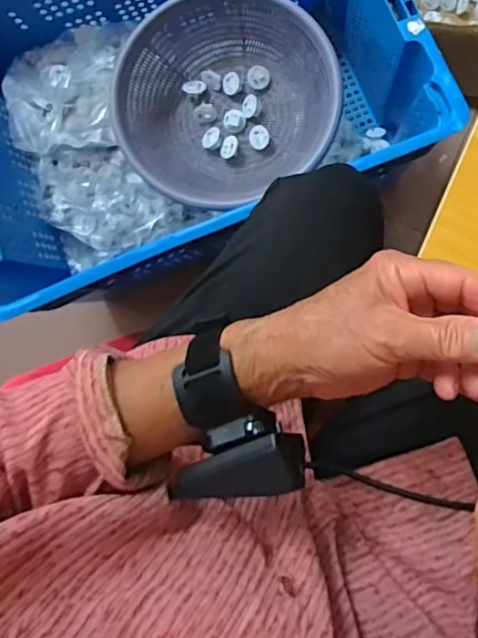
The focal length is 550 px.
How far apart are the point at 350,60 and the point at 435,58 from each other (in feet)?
1.020

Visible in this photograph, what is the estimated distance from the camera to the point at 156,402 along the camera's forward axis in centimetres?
34.6

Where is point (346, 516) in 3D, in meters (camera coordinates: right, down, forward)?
(0.091, 0.147, 0.486)

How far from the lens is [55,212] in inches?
30.62

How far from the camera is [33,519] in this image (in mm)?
328

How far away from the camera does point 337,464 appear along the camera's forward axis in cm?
50.8

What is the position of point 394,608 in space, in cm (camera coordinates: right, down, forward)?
(11.3, 19.0, 43.6)

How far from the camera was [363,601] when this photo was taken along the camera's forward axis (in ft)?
1.407

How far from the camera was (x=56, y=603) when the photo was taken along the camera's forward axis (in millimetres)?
335

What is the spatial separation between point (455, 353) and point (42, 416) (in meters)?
0.232

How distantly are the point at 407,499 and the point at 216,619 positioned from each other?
0.613 ft

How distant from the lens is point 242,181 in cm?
77.9

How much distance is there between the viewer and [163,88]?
74.9 centimetres

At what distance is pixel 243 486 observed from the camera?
34.1 centimetres

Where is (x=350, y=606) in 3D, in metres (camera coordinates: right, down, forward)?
(0.078, 0.178, 0.417)
